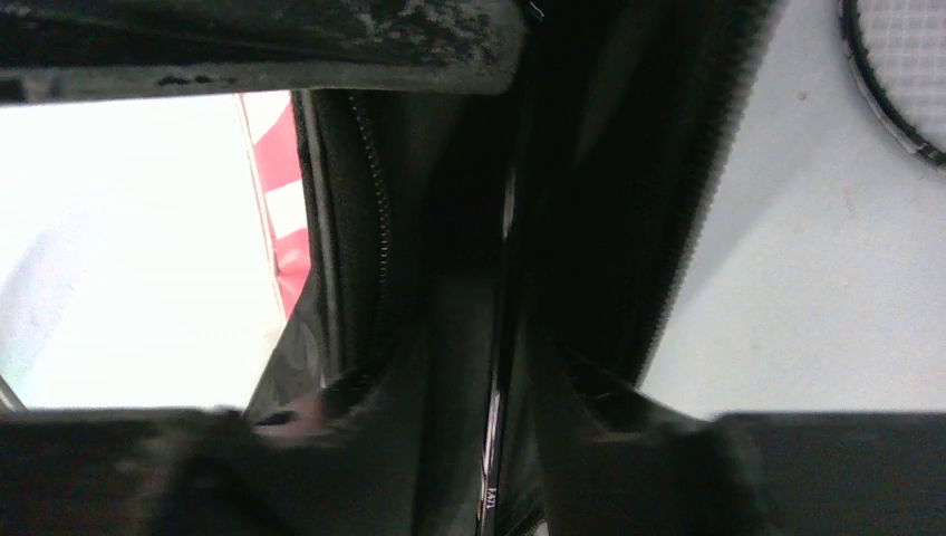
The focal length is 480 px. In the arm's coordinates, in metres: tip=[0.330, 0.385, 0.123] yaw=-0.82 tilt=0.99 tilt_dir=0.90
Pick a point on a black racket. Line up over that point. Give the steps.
Black racket: at (891, 28)
Spot straight below the gripper: (525, 319)
Error right in the picture ≈ 0.180 m
Error up in the picture ≈ 0.137 m
Picture right, in the arm's axes = (cos(yaw), sin(yaw)) = (cos(-0.82), sin(-0.82)) = (0.682, -0.731)
Picture up, in the arm's axes = (-sin(yaw), cos(yaw)) = (0.731, 0.682)
Move = error right × picture right + error up × picture up = 0.180 × (0.682, -0.731) + 0.137 × (0.731, 0.682) = (0.223, -0.038) m
Goal = tip + move = (0.330, 0.385) + (0.223, -0.038) = (0.553, 0.347) m
Distance to move = √(0.223² + (-0.038)²) = 0.226 m
Lined up already (within 0.02 m)? 0.226 ≥ 0.02, so no
